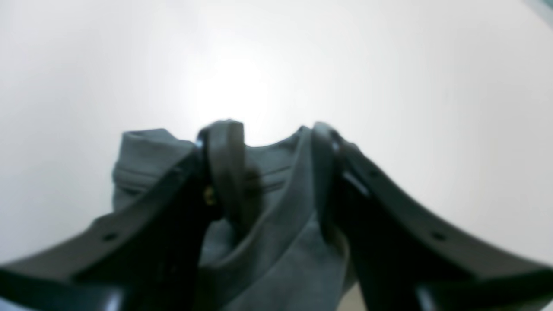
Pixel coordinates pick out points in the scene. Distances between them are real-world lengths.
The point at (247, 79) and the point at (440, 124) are 0.174 meters apart.
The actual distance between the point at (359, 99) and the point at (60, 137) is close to 0.249 meters.
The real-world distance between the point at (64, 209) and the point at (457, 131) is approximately 0.320 meters.
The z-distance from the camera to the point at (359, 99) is 0.211 meters.
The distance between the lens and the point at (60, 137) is 0.186 meters.
